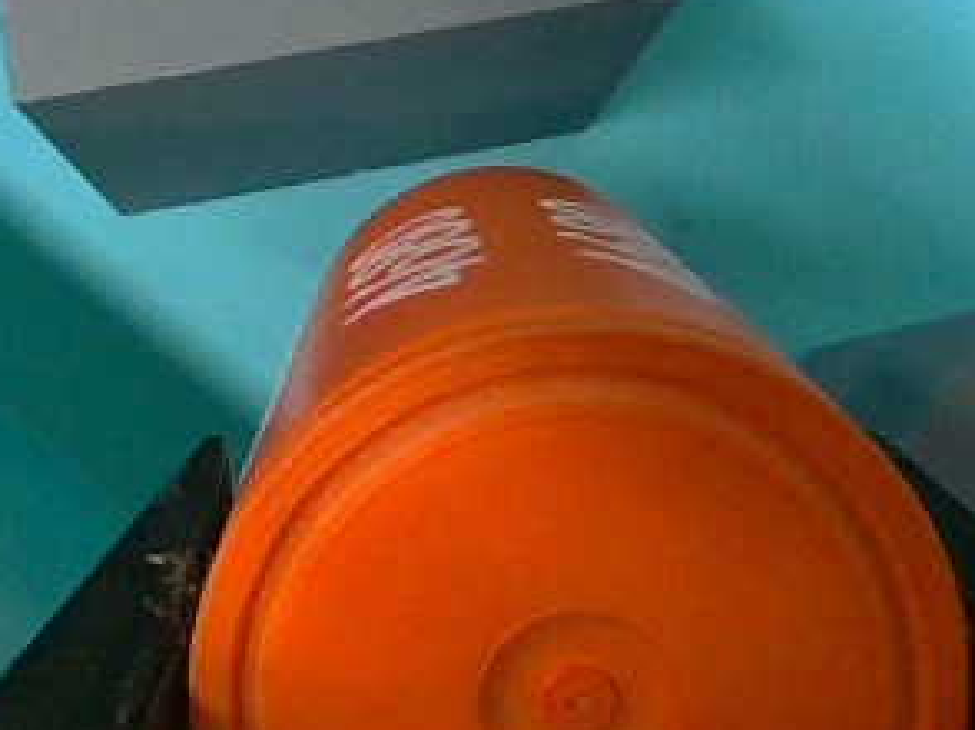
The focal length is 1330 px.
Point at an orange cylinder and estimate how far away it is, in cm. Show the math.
Position in the image: (578, 645)
Edges: (213, 564), (946, 564)
Size in pixels = 946 − 213 = 733 px
Physical size ≈ 4.2 cm
Distance = focal length × physical size ÷ size in pixels = 1330 × 4.2 ÷ 733 = 7.6 cm
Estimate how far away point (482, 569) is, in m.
0.075
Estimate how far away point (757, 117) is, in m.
0.248
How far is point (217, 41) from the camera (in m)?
0.166
